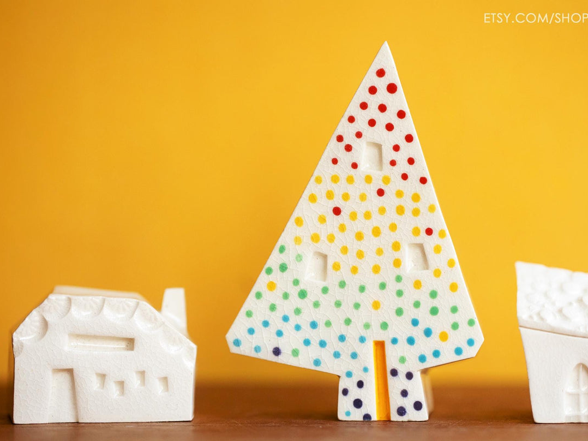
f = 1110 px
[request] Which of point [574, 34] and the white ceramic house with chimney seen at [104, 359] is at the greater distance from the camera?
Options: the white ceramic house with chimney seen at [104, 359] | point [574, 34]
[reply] point [574, 34]
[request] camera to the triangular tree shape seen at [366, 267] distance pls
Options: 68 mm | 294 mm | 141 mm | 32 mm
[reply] 294 mm
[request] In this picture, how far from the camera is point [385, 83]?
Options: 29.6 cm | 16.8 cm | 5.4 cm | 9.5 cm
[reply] 29.6 cm
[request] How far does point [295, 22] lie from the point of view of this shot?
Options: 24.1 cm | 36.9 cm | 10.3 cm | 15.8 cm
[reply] 36.9 cm
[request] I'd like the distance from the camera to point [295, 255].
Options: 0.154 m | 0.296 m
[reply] 0.296 m
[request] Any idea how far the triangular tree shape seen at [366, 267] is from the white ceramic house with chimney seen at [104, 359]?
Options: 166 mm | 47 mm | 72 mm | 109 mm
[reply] 72 mm
